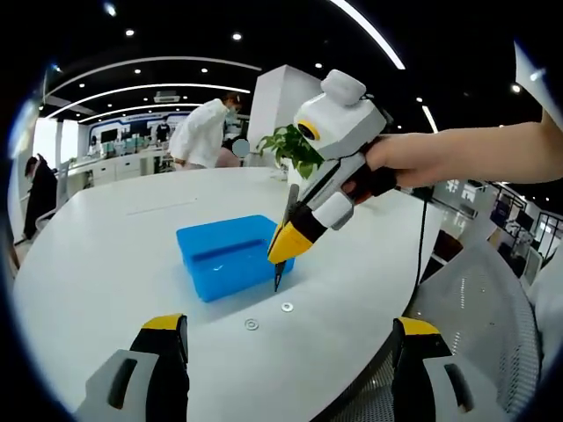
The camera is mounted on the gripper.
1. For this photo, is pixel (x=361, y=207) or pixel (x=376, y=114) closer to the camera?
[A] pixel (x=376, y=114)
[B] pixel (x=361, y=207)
A
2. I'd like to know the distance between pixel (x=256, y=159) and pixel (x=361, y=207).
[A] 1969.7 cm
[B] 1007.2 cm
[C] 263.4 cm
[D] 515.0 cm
C
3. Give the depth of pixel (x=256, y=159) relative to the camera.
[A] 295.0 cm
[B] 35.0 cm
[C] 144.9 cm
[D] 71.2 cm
A
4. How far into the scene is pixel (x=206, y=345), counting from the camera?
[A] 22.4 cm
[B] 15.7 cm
B
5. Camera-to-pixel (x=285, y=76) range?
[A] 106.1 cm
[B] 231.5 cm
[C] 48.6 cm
B
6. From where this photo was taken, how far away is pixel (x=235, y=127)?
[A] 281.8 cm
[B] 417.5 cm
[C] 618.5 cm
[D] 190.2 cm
B
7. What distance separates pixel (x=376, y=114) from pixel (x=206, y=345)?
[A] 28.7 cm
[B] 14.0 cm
A
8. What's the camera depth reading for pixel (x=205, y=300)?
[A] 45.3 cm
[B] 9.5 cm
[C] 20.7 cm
C
